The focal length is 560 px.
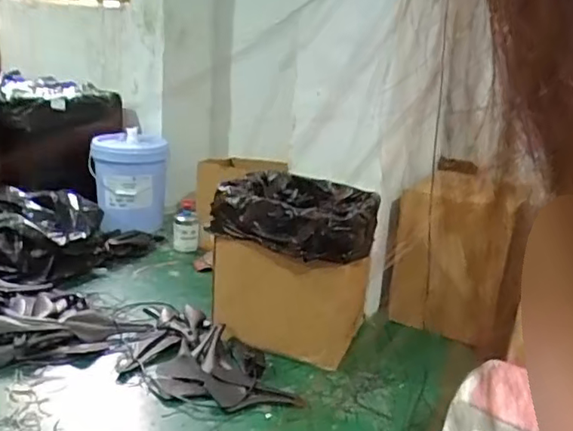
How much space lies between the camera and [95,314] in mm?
1511

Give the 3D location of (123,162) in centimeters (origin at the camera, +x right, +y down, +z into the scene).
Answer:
(-56.9, -18.3, 195.3)

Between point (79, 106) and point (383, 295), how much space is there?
127.3cm

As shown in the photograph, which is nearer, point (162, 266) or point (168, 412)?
point (168, 412)

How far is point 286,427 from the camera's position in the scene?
1.196 metres

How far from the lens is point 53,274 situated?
169.2 cm

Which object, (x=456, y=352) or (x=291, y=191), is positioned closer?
(x=456, y=352)

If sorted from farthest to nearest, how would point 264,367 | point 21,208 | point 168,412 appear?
point 21,208 > point 264,367 > point 168,412

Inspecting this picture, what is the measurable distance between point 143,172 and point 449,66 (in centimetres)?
110.3

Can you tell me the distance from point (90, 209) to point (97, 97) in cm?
45.4

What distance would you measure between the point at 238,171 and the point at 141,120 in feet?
1.843

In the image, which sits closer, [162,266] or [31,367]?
[31,367]

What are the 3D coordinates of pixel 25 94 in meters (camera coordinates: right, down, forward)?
(-0.895, -0.415, 1.920)

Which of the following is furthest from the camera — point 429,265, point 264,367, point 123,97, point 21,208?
point 123,97

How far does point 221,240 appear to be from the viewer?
138.0cm

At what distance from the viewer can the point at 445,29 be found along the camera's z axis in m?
1.568

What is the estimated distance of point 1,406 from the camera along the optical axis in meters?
1.196

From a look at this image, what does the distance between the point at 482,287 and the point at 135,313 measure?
971 millimetres

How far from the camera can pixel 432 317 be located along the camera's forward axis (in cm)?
151.2

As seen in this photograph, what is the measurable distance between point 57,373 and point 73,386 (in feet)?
0.205

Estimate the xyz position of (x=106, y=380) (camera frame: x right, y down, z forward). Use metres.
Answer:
(-0.420, 0.386, 1.310)

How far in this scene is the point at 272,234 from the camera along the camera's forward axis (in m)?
1.306

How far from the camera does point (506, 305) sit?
154.4cm
